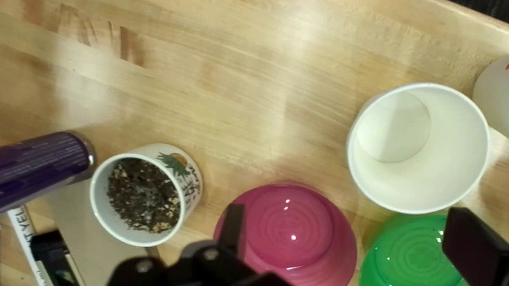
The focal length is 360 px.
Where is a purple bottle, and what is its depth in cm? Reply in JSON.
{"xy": [24, 169], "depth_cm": 28.2}
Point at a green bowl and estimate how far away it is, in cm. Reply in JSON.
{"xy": [413, 261], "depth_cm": 33.2}
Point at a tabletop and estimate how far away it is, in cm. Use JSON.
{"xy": [240, 90], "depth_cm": 31.5}
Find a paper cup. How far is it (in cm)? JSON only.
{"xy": [423, 149], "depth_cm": 28.8}
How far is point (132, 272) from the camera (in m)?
0.101
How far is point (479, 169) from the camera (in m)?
0.211
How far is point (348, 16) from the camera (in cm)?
28.6
